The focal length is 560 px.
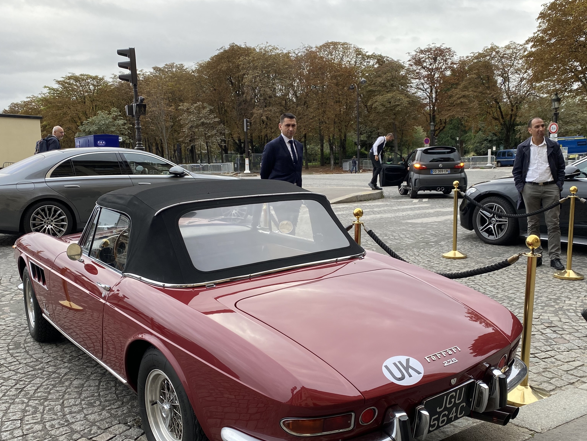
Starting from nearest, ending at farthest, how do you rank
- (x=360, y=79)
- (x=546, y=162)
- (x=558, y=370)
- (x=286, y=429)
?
(x=286, y=429)
(x=558, y=370)
(x=546, y=162)
(x=360, y=79)

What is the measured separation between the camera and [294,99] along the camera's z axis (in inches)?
2127

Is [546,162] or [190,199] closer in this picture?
[190,199]

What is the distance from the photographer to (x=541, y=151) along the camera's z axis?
7026mm

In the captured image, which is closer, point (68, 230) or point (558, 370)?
point (558, 370)

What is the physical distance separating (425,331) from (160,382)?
52.5 inches

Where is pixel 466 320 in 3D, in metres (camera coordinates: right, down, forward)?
(0.87, 0.50, 2.77)

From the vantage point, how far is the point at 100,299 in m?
3.32

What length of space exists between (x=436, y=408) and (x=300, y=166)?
17.8ft

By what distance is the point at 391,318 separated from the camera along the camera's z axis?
2.64 meters

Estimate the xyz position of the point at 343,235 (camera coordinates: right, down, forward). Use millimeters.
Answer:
(326, 100, 3647)

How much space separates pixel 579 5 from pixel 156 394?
33106mm

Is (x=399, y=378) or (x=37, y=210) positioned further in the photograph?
(x=37, y=210)

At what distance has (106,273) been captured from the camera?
3400 mm

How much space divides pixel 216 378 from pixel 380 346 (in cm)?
71

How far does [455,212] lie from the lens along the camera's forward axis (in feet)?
27.0

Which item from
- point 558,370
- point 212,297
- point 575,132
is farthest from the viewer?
point 575,132

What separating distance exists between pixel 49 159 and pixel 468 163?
181ft

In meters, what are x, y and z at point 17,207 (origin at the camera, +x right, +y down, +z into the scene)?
(-4.39, -0.21, 8.99)

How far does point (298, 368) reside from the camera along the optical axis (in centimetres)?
218

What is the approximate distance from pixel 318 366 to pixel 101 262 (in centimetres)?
193

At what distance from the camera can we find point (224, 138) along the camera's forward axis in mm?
58005

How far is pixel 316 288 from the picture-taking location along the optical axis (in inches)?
115
